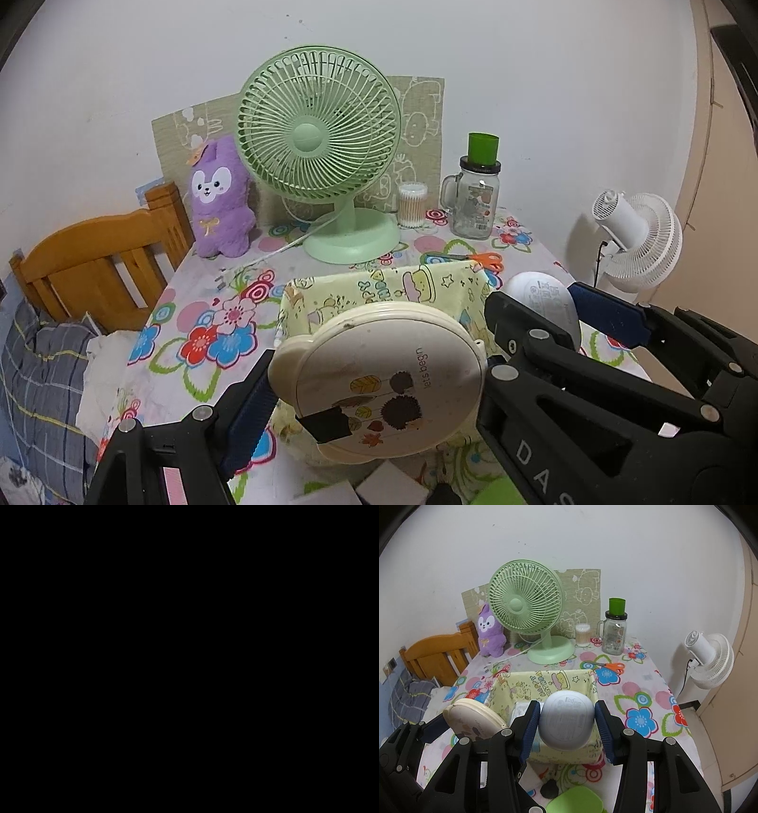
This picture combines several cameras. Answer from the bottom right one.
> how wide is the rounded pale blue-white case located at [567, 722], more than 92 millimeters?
No
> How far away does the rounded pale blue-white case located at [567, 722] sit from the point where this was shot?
10.6 centimeters
